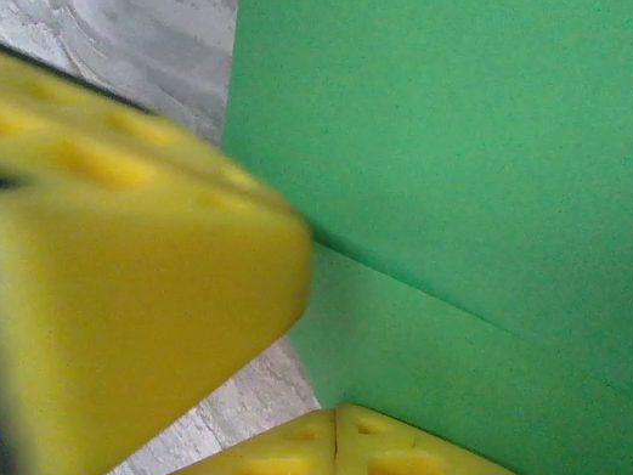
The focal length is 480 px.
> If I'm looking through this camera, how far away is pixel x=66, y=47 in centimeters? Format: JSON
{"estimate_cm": 14.0}
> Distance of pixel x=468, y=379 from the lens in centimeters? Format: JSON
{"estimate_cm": 7.3}
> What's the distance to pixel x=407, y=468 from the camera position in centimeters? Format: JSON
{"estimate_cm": 7.0}
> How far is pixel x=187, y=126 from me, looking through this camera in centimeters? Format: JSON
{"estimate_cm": 11.0}
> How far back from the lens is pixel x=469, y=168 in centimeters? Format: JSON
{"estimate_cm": 6.7}
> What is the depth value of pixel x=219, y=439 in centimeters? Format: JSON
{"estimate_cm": 12.6}
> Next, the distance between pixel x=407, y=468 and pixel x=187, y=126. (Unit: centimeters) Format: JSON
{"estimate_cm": 8.4}
